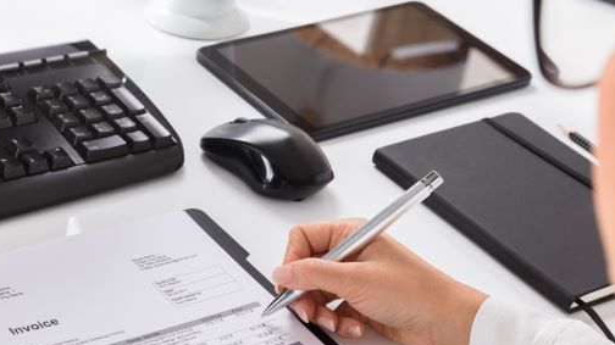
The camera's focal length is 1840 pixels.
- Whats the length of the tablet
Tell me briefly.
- around 0.24 metres
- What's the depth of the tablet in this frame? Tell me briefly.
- 1.45 metres.
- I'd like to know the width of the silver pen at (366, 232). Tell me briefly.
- Maybe 0.01 metres.
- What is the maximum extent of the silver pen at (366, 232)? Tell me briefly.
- close to 0.15 metres
